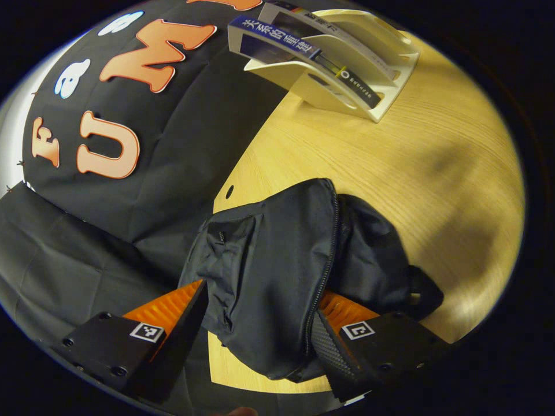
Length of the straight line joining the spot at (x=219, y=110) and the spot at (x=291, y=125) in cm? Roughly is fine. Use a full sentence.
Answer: The spot at (x=291, y=125) lies at a distance from the spot at (x=219, y=110) of about 32 cm.
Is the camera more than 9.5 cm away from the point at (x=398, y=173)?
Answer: yes
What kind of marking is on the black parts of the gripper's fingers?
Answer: Each one has a small black and white square marker that looks like a printed tag.
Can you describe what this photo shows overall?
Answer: A two-fingered gripper with orange and black fingers is positioned around a dark fabric bag on a light wooden table. A small white rack holding books stands further back on the table. Beside the table is a black surface or cloth with large decorative letters on it.
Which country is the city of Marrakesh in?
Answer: Morocco
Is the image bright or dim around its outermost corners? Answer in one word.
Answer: Dim
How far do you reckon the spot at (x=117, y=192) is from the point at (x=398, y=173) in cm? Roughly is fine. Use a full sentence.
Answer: Taking depth into account, the spot at (x=117, y=192) and the point at (x=398, y=173) are 98 cm apart.
